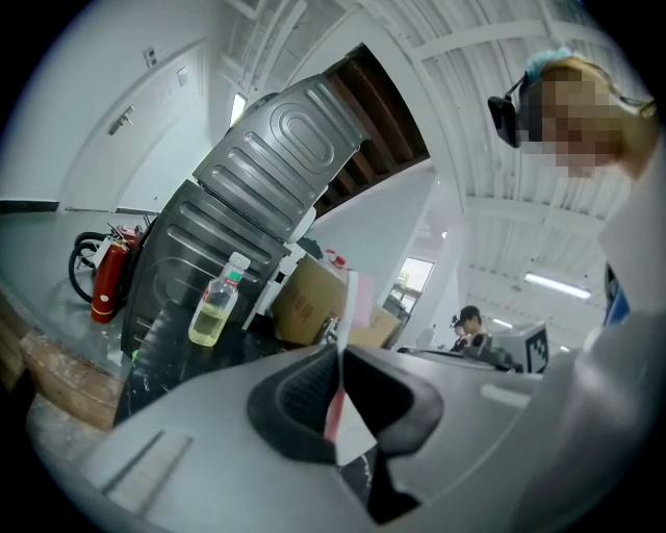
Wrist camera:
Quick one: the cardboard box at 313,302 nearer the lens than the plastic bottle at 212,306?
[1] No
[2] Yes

1

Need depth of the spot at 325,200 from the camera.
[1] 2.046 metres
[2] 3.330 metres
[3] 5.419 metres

1

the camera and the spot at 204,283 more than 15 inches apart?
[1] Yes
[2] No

1

